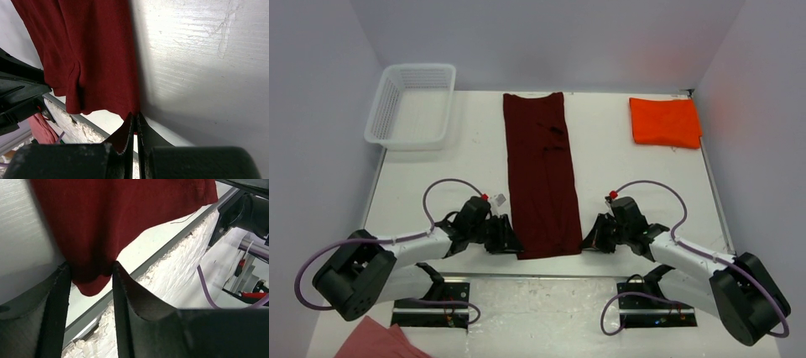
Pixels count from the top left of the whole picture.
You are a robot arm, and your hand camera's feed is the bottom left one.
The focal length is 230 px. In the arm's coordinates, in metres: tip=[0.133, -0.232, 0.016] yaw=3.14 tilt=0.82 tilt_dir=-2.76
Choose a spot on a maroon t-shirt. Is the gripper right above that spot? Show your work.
Maroon t-shirt: pixel (115, 185)
Spot straight below the gripper: (84, 273)
Gap right in the image ≈ 0.025 m
Gap up in the image ≈ 0.055 m
Image right, in the arm's axes = (cos(yaw), sin(yaw)) = (cos(3.14), sin(3.14)) = (-1.000, 0.002)
Image up, in the arm's axes = (-sin(yaw), cos(yaw)) = (-0.002, -1.000)
Move = gap right * image right + gap up * image up = 0.025 * (-1.000, 0.002) + 0.055 * (-0.002, -1.000) = (-0.025, -0.055) m
New position = tip + move = (0.133, -0.232) + (-0.025, -0.055) = (0.108, -0.287) m
Length of the move = sqrt((-0.025)^2 + (-0.055)^2) = 0.060 m
Lined up (within 0.02 m)? 0.060 >= 0.02, so no
